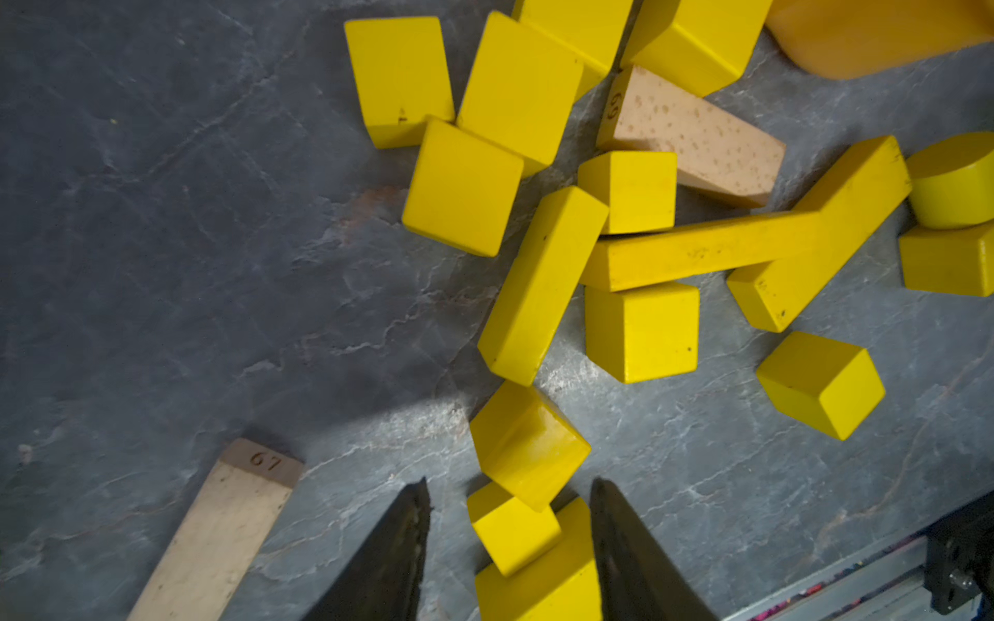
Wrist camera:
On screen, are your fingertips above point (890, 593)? Yes.
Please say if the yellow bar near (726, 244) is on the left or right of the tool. Going by the photo, right.
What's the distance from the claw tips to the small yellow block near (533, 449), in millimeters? It measures 26 millimeters.
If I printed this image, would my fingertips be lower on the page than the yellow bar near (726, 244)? Yes.
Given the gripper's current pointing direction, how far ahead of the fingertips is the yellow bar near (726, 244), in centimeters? Roughly 5.6 centimeters ahead of the tips.
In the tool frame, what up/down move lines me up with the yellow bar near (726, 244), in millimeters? It's 51 millimeters up in the gripper's frame.
